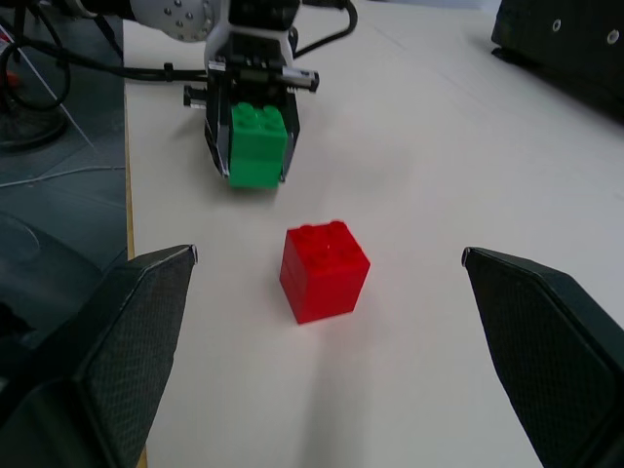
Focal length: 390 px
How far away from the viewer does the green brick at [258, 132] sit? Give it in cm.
Somewhere near 21.4 cm.
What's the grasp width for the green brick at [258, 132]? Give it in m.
About 0.030 m across.
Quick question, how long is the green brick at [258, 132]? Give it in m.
Best guess, 0.046 m.
